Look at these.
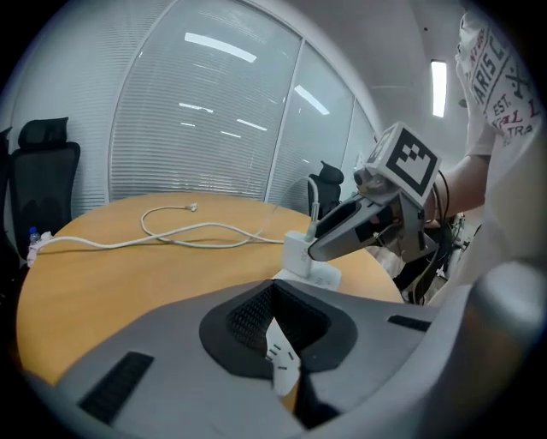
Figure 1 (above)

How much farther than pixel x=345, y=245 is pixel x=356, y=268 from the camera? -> Roughly 13.3 cm.
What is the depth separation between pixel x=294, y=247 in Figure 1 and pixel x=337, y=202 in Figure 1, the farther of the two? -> I'd say 90.1 cm.
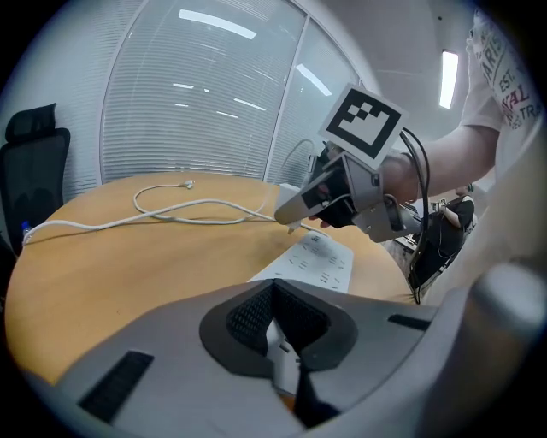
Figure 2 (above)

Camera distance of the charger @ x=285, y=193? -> Its depth is about 18.5 cm.
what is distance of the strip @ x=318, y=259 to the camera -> Roughly 16.6 cm from the viewpoint.
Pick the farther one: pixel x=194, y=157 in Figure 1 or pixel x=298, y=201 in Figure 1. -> Looks like pixel x=298, y=201 in Figure 1.
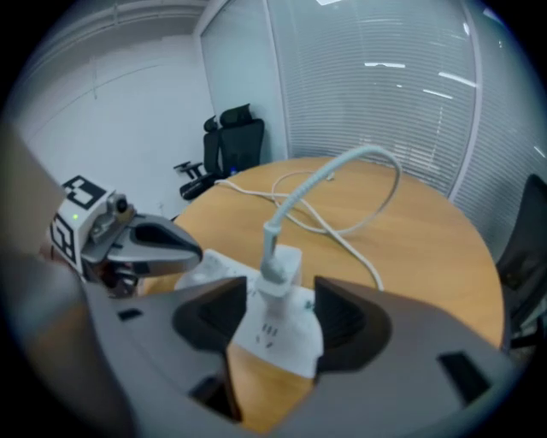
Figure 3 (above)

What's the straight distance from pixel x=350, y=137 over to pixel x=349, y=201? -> Approximately 52.3 cm.
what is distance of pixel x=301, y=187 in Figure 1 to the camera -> It's about 121.4 cm away.
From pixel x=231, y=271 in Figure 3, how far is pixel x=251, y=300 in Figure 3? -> The distance is about 5.4 cm.
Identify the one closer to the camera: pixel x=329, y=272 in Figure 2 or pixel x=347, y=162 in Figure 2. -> Pixel x=347, y=162 in Figure 2 sits closer.
